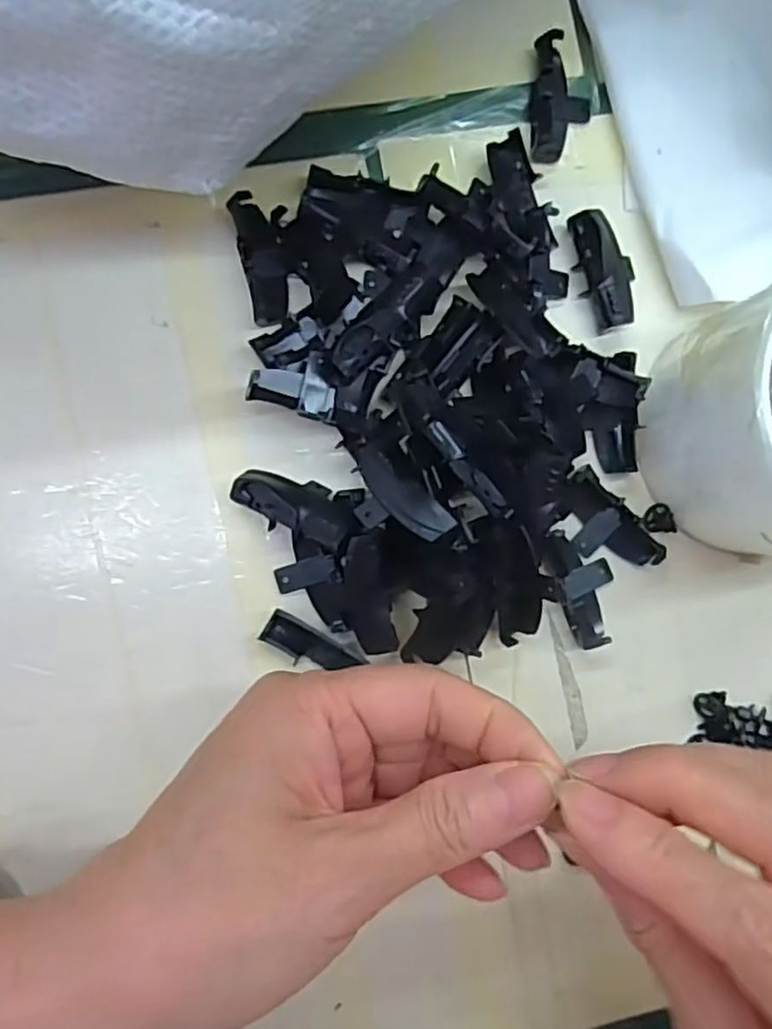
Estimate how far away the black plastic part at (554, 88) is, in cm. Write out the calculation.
Edge pixels: (555, 28), (555, 163)
Actual size ≈ 4.8 cm
Apparent size = 163 - 28 = 135 px
Focal length ≈ 690 px
Depth = focal length · actual size / apparent size = 690 · 4.8 / 135 = 24.5 cm
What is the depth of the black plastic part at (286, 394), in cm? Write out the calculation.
Edge pixels: (250, 375), (335, 400)
Actual size ≈ 2.8 cm
Apparent size = √((335 - 250)² + (400 - 375)²) = 89 px
Depth = focal length · actual size / apparent size = 690 · 2.8 / 89 = 21.7 cm
